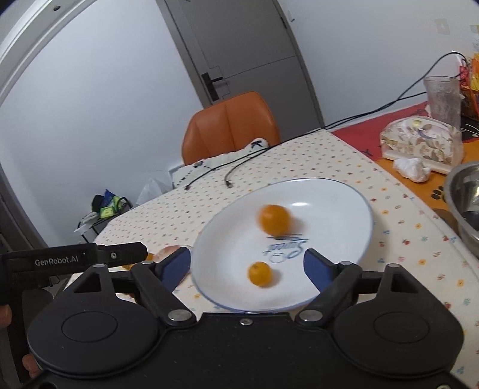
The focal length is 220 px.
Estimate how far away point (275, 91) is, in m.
1.617
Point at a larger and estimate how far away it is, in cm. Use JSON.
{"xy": [274, 219], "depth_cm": 26.1}
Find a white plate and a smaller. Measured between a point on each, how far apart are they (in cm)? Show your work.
White plate: pixel (338, 191), depth ≈ 25.8 cm
Smaller: pixel (260, 274), depth ≈ 21.4 cm
Gap in the image plane ≈ 13.0 cm
Depth gap = 25.8 − 21.4 = 4.4 cm
Total distance = √(gap in the image plane² + depth gap²) = √(13.0² + 4.4²) = 13.7 cm
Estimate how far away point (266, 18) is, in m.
1.334
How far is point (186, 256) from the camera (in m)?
0.125
